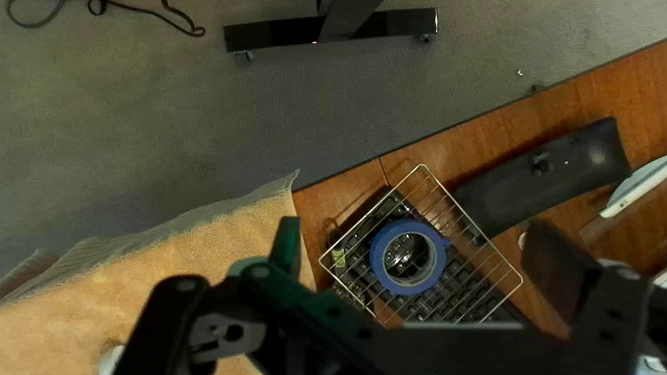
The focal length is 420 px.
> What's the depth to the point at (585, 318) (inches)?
3.6 in
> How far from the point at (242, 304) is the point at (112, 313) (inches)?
24.0 in
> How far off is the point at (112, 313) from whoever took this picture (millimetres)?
616 mm
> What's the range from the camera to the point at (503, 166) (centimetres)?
63.0 cm
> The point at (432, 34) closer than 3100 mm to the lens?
Yep
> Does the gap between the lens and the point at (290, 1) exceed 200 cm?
Nope
